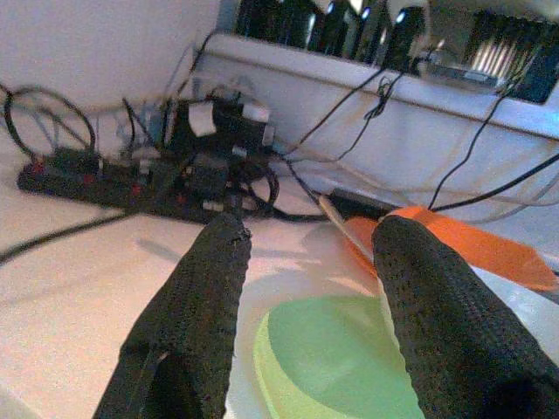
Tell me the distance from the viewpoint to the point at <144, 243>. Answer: It's about 35.9 cm away.
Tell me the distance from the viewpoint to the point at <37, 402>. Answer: It's about 18.9 cm away.
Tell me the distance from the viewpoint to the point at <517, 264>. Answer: It's about 43.3 cm away.
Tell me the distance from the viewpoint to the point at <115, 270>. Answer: It's about 30.4 cm away.
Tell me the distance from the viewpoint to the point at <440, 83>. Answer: It's about 52.6 cm away.
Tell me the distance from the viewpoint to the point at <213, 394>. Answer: It's about 6.7 cm away.
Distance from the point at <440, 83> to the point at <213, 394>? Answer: Roughly 56.9 cm.
